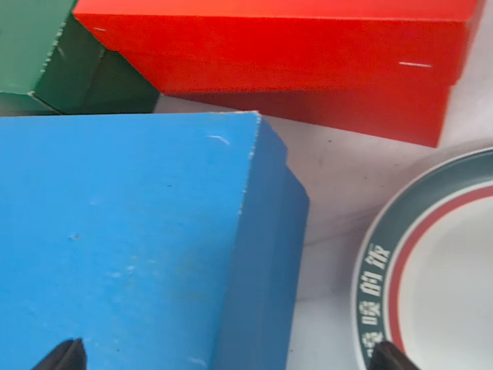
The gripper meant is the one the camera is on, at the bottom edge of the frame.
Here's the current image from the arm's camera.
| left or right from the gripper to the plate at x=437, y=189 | right |
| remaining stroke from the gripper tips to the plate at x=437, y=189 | 4.4 inches |
